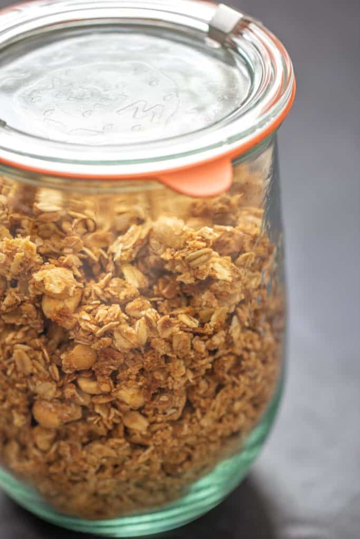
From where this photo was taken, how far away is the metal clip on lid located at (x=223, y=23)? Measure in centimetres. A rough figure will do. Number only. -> 44
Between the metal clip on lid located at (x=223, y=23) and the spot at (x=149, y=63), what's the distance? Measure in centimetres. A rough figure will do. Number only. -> 3
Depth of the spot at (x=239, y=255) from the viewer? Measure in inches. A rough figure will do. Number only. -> 16
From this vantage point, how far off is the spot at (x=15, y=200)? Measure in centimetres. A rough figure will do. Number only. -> 41
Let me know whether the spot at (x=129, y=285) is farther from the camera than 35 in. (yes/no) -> no
